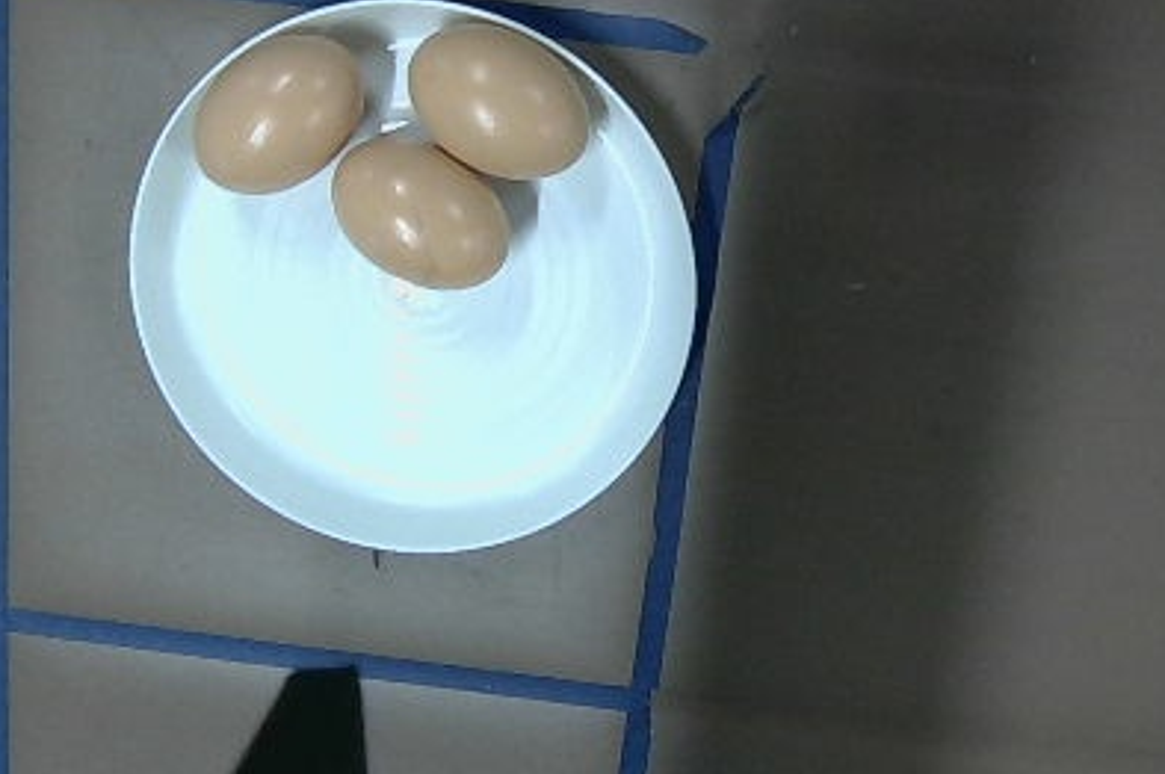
When it comes to actual width, the wider of the smooth brown egg at (282,107) and the plate at (406,418) is the plate.
In image terms, the vertical direction the plate at (406,418) must move to reach the smooth brown egg at (282,107) is up.
